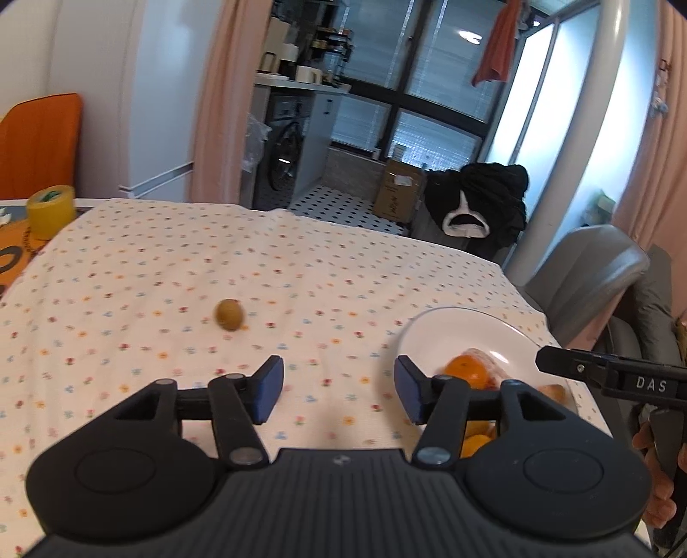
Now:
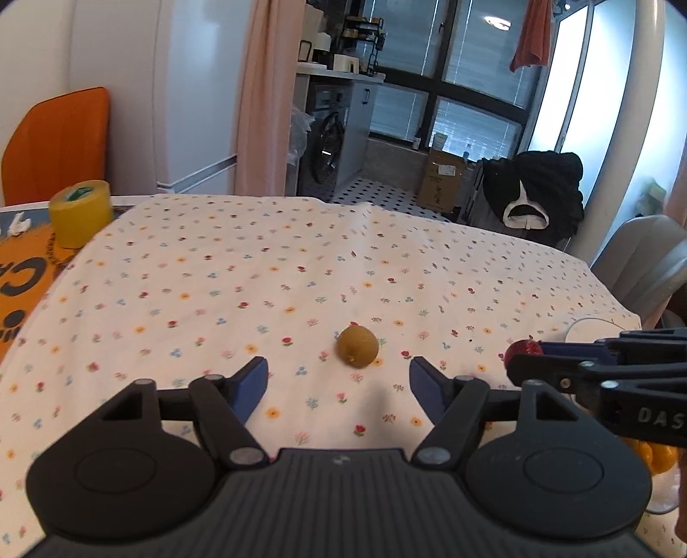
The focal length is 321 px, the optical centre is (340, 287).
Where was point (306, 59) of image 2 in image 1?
[269, 70]
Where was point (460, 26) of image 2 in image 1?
[427, 40]
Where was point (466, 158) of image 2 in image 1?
[424, 169]
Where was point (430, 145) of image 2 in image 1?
[389, 155]
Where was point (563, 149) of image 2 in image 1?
[515, 161]
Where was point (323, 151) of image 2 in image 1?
[280, 159]
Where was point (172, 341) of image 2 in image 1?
[107, 306]
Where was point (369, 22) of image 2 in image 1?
[339, 33]
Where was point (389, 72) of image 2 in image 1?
[354, 83]
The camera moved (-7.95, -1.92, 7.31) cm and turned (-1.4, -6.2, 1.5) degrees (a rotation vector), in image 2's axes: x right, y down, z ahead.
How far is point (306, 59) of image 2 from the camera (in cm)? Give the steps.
Same point in image 1: (269, 70)
Lens distortion: too large to triangulate
Depth by eye ~ 128.6 cm
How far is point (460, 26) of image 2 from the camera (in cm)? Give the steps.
Same point in image 1: (427, 40)
Lens distortion: too large to triangulate
Depth by eye ~ 176.7 cm
